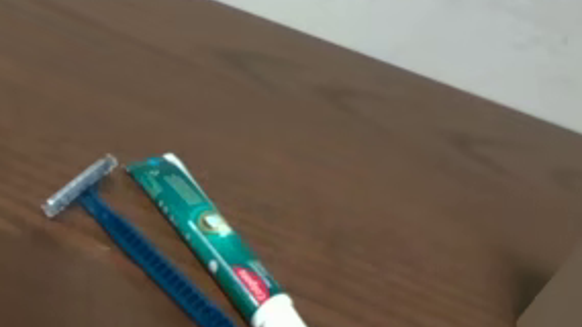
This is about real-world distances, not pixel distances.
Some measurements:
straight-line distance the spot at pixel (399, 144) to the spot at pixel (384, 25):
0.150 m
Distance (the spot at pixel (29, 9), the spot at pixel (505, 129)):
0.417 m
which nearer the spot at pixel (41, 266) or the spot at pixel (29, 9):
the spot at pixel (41, 266)
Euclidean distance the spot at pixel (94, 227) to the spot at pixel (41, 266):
0.037 m
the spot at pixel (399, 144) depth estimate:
0.517 m
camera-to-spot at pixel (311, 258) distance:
0.379 m
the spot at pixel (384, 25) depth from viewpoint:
0.615 m
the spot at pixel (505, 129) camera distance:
0.607 m
